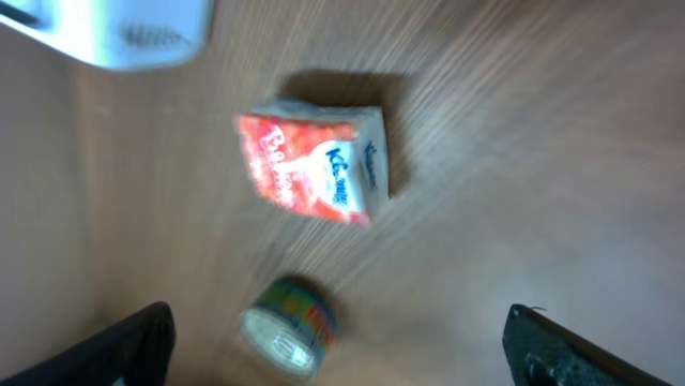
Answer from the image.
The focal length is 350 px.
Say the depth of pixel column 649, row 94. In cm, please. Depth: 11.0 centimetres.
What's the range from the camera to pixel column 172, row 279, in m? About 0.394 metres from the camera.
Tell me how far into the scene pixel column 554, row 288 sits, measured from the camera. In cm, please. Depth: 15.9 centimetres.
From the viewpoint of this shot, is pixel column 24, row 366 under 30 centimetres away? No.
